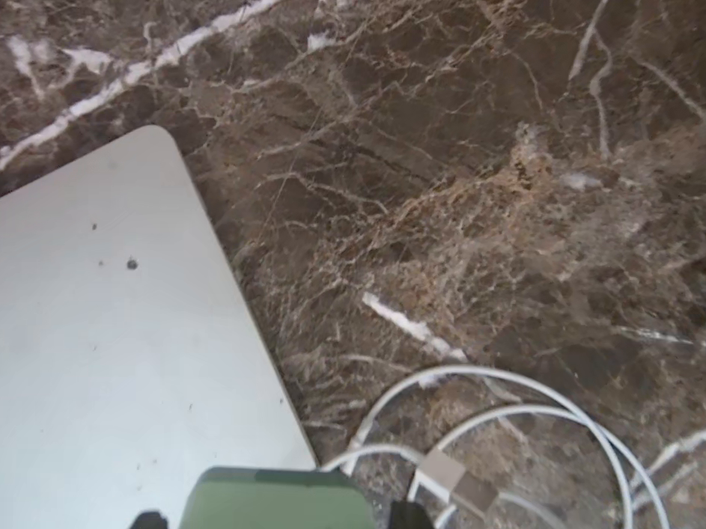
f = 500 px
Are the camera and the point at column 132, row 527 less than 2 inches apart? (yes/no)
no
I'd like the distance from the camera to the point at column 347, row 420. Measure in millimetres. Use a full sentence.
The point at column 347, row 420 sits 214 millimetres from the camera.
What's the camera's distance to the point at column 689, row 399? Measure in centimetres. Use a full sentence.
The point at column 689, row 399 appears at a camera distance of 23.4 centimetres.
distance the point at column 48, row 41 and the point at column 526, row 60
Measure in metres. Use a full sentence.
The distance of the point at column 48, row 41 from the point at column 526, row 60 is about 0.202 metres.
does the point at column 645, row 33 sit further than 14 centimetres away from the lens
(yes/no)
yes
